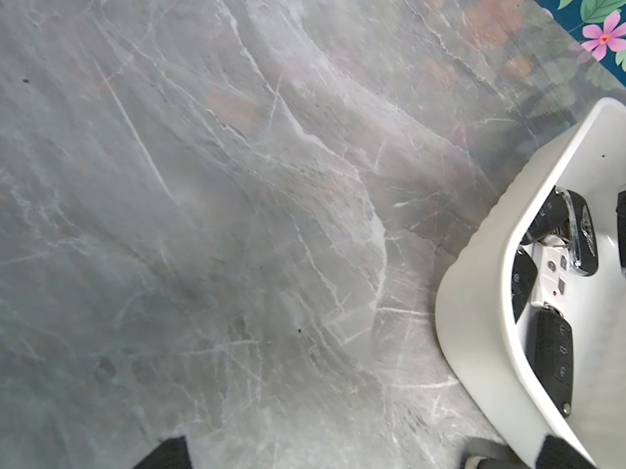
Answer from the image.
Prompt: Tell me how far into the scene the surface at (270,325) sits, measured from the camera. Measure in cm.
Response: 17.4

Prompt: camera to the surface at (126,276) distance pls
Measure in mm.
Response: 161

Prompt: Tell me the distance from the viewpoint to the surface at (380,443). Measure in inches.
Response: 6.9

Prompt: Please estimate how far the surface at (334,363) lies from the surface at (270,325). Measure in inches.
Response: 1.5

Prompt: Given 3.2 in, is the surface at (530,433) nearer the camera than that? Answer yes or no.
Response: no

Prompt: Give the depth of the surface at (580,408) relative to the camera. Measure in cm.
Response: 21.8

